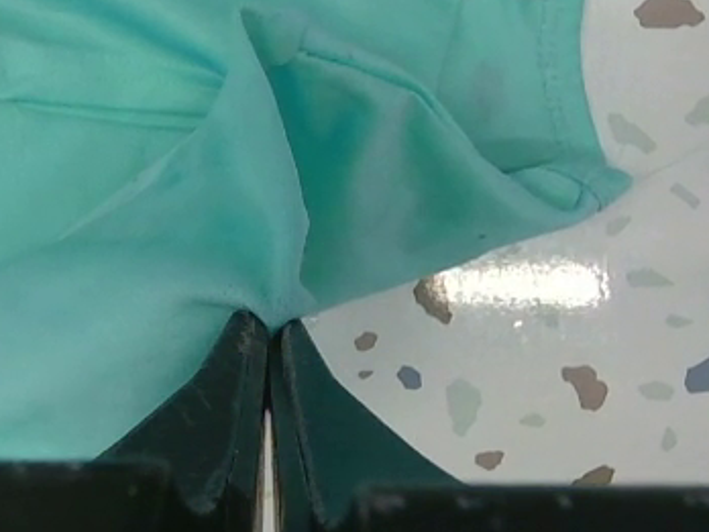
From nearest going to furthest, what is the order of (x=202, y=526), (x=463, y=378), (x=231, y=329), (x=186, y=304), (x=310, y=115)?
(x=202, y=526) → (x=231, y=329) → (x=186, y=304) → (x=310, y=115) → (x=463, y=378)

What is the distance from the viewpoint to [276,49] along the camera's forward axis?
0.820ft

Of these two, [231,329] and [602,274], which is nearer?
[231,329]

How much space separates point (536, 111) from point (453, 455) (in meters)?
0.13

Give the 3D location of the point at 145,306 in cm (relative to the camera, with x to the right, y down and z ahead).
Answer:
(-4.8, 0.9, 18.1)

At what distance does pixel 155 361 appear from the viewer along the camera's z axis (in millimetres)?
184

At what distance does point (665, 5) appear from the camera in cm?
26.1

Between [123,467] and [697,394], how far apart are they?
0.29 meters

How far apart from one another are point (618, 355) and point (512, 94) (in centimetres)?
9.9

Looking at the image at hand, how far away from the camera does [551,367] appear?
0.955 ft

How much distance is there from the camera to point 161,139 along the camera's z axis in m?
0.27

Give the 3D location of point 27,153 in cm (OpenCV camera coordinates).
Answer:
(-11.4, -3.9, 26.7)

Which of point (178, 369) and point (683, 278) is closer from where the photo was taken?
point (178, 369)

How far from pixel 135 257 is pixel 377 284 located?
10.6cm

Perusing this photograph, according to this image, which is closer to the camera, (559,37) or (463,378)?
(559,37)

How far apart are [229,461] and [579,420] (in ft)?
0.78

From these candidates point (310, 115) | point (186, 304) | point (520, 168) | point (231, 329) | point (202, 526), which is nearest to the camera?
point (202, 526)

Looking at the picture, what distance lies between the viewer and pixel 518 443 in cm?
29.8

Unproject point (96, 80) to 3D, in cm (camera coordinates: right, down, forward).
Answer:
(-8.6, -6.2, 25.8)

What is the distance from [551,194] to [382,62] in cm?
7.0

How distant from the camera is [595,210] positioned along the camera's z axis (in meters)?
0.27

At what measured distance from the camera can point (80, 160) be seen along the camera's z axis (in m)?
0.27

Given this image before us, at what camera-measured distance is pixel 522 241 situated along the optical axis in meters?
0.28
